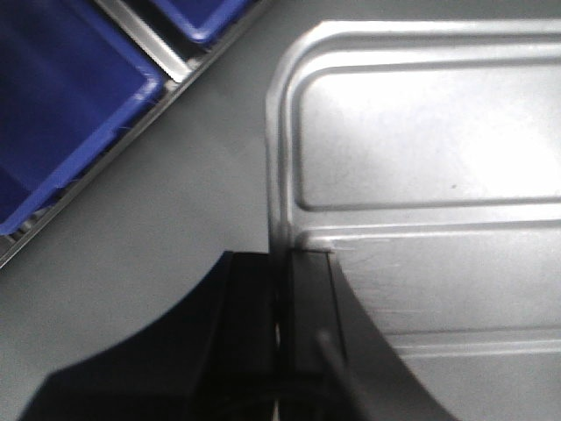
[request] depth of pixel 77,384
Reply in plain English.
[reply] I'd estimate 5.2 cm.
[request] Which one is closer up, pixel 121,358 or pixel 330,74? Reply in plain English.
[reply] Pixel 121,358 is closer to the camera.
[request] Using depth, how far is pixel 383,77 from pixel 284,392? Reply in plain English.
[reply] Close to 7.7 cm.
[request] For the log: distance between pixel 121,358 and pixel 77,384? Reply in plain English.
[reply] Just about 1.1 cm.
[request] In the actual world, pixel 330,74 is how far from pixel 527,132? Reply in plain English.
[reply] Around 5.4 cm, point to point.
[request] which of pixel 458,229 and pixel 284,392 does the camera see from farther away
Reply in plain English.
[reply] Pixel 458,229 is more distant.
